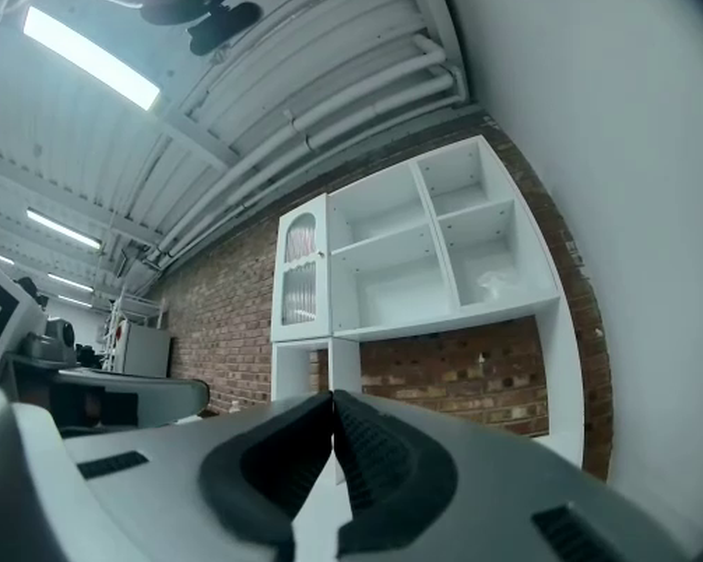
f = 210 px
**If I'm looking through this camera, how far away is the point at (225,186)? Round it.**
143 cm

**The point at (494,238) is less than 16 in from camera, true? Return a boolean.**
False

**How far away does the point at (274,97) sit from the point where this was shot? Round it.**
119 cm

